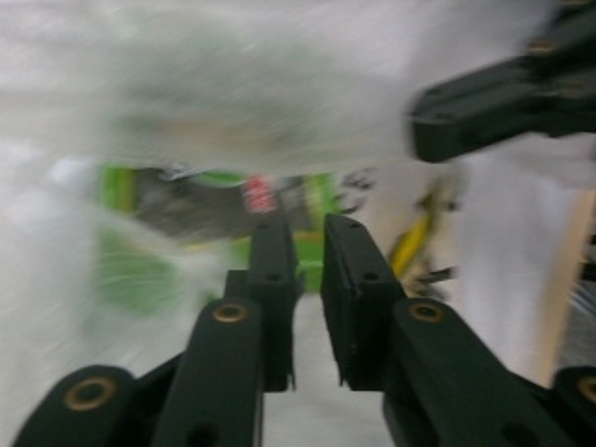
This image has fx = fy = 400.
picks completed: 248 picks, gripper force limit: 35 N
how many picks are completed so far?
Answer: 248 picks are completed.
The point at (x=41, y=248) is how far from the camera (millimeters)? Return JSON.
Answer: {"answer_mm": 157}
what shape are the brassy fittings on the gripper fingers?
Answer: Round, like small rings
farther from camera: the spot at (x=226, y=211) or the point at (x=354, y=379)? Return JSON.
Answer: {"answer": "spot at (x=226, y=211)"}
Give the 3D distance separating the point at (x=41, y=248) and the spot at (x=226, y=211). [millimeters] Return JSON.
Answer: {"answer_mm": 80}
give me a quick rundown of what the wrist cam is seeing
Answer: Black gripper fingers with brassy round fittings reach in from the bottom, and another black part comes in at the upper right. Behind them is a bright green and dark item partly covered by cloudy, see-through plastic, with something yellow and some small dark bits beside it. The background is mostly pale and quite blurry.
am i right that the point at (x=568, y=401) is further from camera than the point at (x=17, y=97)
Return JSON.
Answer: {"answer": false}
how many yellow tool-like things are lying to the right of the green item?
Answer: There is one.
